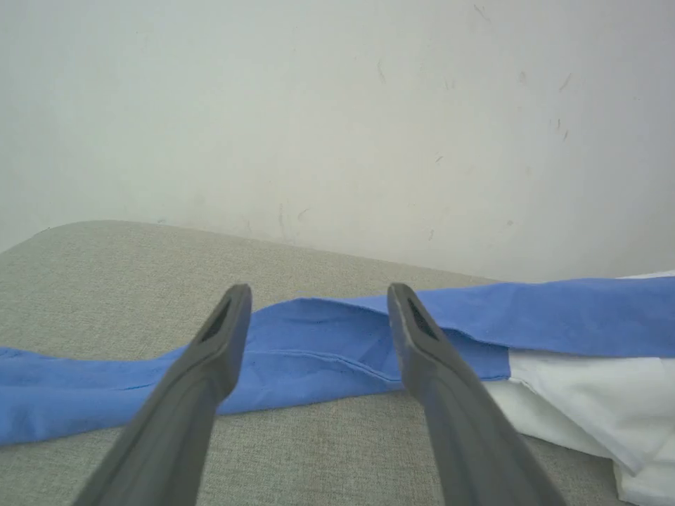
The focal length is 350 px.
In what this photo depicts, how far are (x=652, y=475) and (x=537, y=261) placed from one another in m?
0.484

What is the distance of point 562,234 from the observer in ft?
1.977

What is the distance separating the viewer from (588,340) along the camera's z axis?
21.1 cm

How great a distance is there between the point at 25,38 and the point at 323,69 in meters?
0.443

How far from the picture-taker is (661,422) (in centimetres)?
19.3

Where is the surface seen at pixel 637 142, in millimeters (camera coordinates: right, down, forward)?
(461, -170, 520)

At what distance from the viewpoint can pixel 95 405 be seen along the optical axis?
192 millimetres

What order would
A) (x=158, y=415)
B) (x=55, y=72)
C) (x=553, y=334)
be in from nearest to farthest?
1. (x=158, y=415)
2. (x=553, y=334)
3. (x=55, y=72)

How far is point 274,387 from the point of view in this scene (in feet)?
0.738

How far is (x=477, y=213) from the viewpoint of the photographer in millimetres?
589

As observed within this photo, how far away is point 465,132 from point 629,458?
1.470ft

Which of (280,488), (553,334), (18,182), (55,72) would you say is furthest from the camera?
(18,182)

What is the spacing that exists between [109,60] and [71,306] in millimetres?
401

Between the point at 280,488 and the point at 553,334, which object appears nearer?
the point at 280,488

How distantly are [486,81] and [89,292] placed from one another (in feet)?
1.796

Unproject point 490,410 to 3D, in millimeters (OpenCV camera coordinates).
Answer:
(28, 29, 65)

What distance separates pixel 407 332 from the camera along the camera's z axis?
3.35 inches

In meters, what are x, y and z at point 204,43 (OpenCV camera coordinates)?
(-0.188, -0.296, 0.474)

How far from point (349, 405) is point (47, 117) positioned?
0.642 m

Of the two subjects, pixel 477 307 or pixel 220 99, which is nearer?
pixel 477 307

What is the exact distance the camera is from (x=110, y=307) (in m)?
0.288

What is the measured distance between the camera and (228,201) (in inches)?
23.30

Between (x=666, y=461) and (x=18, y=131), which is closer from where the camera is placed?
(x=666, y=461)
